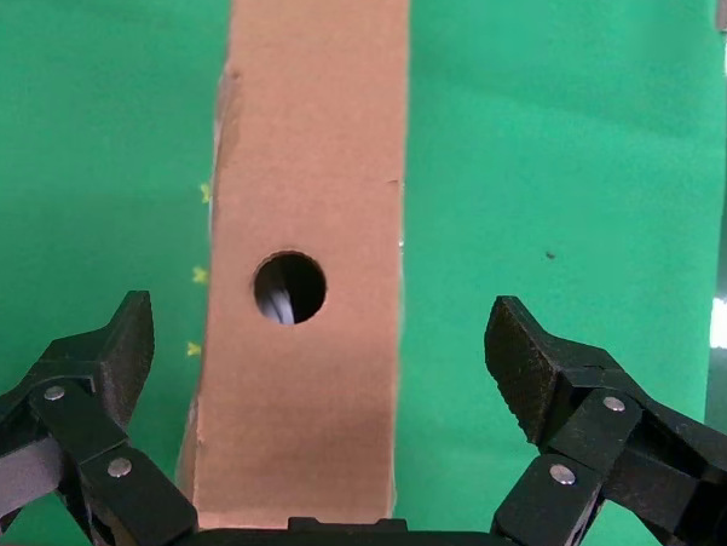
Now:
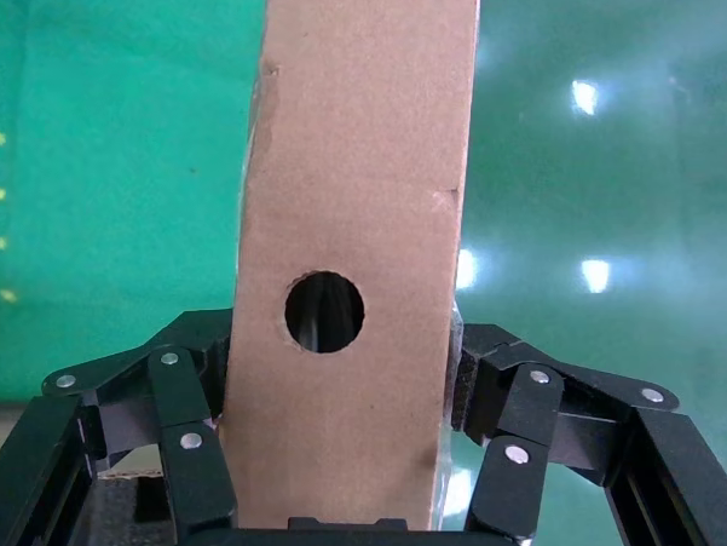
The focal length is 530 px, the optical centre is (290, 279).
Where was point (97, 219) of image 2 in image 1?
[415, 325]
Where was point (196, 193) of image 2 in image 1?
[552, 289]
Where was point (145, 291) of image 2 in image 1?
[474, 432]
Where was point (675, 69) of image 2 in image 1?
out of view
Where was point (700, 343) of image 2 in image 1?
out of view
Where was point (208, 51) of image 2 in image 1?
[576, 80]
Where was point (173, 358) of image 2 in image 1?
on the gripper
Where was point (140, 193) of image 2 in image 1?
[475, 288]
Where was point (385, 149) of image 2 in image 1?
moved
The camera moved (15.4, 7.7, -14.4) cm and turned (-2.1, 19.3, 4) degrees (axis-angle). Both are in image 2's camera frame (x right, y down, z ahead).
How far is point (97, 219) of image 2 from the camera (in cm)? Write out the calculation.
In image 1: (415, 325)
Lens distortion: small
With the camera's turn undone = (415, 325) rotated by (2.1, -19.3, -4) degrees = (236, 302)
Disparity in x = 236 - 97 = 139 px
Pixels from centre = 236 - 290 = -54 px
Depth = (focal length * move right - pixels from centre * move ahead) / disparity = (530 * 15.4 - (-54) * (-14.4)) / 139 = (8162 - 777.6) / 139 = 7384.4 / 139 = 53.1 cm
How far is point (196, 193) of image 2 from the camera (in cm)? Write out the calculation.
In image 1: (552, 289)
Lens distortion: small
With the camera's turn undone = (552, 289) rotated by (2.1, -19.3, -4) degrees = (355, 259)
Disparity in x = 355 - 196 = 159 px
Pixels from centre = 355 - 290 = 65 px
Depth = (focal length * move right - pixels from centre * move ahead) / disparity = (530 * 15.4 - 65 * (-14.4)) / 159 = (8162 - (-936)) / 159 = 9098 / 159 = 57.2 cm
